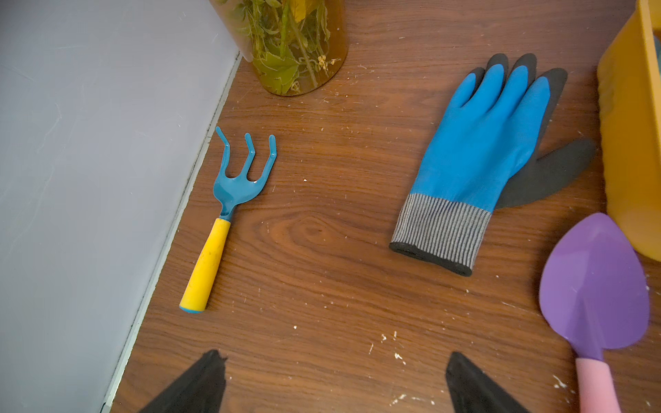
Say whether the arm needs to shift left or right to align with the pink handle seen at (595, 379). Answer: right
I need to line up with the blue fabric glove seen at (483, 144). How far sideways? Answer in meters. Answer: right: 0.157
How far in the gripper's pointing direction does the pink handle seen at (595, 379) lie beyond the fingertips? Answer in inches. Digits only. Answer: 1.6
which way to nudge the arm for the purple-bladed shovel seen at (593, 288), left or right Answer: right
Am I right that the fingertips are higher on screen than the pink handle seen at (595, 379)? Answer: yes
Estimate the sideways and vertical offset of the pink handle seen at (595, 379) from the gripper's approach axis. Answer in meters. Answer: right: 0.197 / down: 0.085
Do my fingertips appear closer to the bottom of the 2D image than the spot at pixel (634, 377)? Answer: no
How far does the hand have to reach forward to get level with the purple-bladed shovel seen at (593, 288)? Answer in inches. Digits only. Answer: 3.4
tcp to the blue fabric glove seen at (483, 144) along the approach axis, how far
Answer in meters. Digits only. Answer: 0.185
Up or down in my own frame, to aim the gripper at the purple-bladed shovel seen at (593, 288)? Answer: down
